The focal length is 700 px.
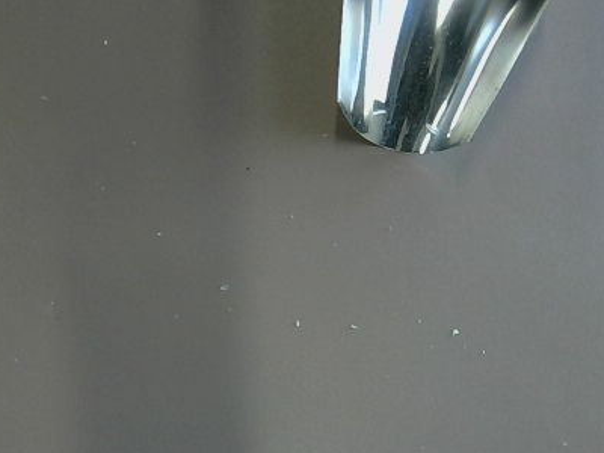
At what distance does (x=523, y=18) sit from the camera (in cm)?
32.5

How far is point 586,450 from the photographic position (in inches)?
14.13

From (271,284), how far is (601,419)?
0.18m

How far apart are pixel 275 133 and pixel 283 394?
13.5 cm

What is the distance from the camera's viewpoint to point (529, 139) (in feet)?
1.17

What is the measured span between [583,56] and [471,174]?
3.17 inches

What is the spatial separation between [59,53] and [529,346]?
28.5cm

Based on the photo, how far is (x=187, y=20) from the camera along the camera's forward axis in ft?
1.18

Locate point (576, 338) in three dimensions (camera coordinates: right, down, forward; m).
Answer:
(0.140, 0.058, 0.357)

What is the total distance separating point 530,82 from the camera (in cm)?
35.4

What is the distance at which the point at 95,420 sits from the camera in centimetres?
36.5

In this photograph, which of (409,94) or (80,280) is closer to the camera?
(409,94)

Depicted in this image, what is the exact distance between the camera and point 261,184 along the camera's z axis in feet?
1.18

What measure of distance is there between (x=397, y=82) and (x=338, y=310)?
0.388 ft

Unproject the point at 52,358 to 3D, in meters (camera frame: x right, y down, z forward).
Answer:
(-0.131, 0.070, 0.365)

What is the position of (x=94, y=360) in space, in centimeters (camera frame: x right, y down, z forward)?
(-10.9, 7.0, 36.4)

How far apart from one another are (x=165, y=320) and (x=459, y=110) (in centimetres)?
18.2

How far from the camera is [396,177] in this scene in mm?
358

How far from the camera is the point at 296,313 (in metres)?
0.36

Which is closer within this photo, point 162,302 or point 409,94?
point 409,94
